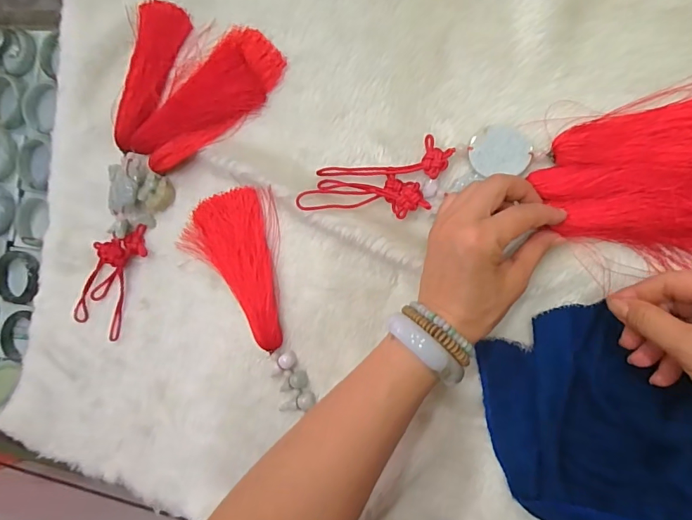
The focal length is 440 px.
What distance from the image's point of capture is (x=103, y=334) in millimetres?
483

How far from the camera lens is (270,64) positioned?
41.3cm

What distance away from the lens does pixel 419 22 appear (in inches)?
14.35

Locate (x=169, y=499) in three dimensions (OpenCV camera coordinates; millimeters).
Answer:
(-173, 240, 465)

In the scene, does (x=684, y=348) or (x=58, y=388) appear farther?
(x=58, y=388)

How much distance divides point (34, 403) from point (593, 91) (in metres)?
0.637

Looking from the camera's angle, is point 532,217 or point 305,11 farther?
point 305,11

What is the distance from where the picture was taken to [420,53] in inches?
14.46

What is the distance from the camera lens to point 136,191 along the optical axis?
45.8 centimetres

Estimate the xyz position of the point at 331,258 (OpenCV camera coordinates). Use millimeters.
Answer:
(-11, -1, 403)

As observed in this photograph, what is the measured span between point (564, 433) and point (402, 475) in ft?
0.450

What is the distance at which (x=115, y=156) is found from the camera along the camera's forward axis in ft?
1.549

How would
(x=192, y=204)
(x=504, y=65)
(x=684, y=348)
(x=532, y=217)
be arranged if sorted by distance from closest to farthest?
(x=684, y=348) → (x=532, y=217) → (x=504, y=65) → (x=192, y=204)

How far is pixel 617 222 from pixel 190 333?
39.8cm

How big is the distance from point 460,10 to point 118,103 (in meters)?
0.341

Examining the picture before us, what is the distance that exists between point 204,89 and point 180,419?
31.7cm

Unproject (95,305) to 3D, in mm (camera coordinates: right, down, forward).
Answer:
(-255, 47, 491)

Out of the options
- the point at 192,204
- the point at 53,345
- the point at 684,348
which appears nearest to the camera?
the point at 684,348

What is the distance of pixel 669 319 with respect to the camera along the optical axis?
0.801ft

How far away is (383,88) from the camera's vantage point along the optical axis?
0.380 m

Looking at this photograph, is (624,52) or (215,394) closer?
(624,52)

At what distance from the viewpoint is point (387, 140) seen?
14.90 inches

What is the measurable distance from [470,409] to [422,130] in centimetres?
23.7
